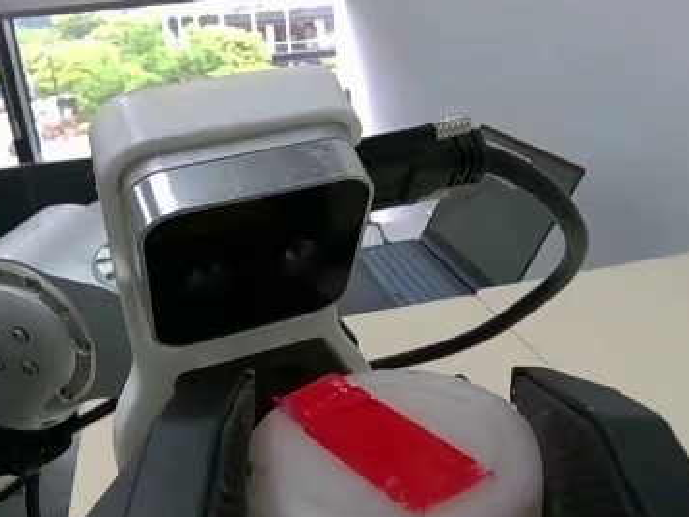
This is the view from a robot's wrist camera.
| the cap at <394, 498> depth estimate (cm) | 8.1 |
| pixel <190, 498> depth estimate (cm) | 6.5 |
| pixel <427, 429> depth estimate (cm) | 8.4 |
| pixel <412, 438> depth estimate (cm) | 8.2 |
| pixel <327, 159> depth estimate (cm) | 11.8 |
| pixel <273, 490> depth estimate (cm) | 8.3 |
